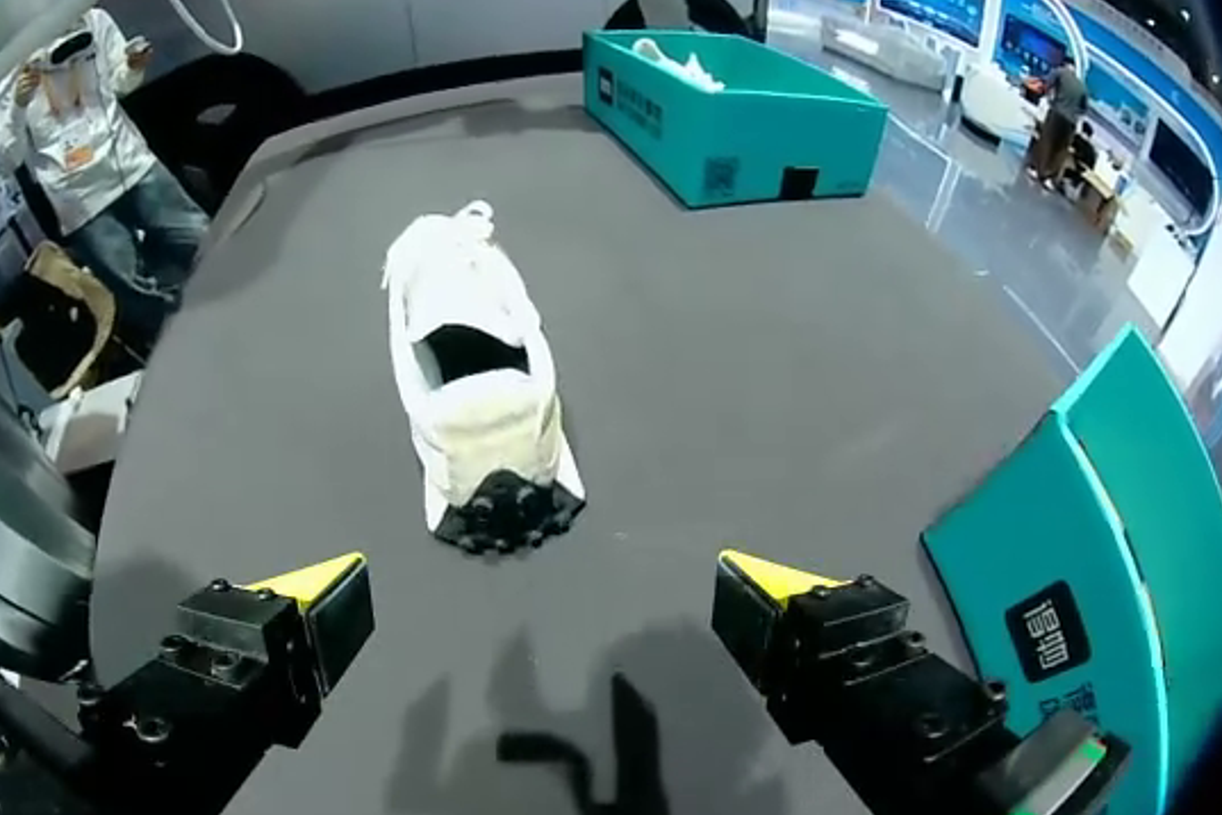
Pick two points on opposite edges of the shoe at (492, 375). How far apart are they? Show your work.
Real size: about 7.7 cm
Edge pixels: (401, 398), (551, 362)
Apparent size = sqrt((551 - 401)^2 + (398 - 362)^2) = 154 px
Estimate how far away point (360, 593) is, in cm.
11.1
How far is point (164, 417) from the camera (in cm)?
34.6
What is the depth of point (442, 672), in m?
0.223
